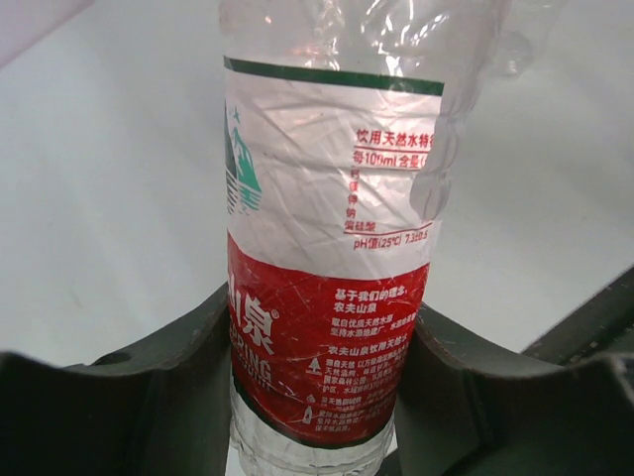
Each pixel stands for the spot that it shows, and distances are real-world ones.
Please compute the straight-line distance between point (305, 452) and point (319, 260). Roughly is fine.
0.05 metres.
Need the farther of point (319, 260) and point (305, 452) from the camera.
Point (305, 452).
Is point (73, 150) farther from the camera than point (441, 72), or is it the other way around?
Point (73, 150).
Length of the straight line joining point (215, 135) and point (73, 150)? Roughly is fine.
0.19 metres.
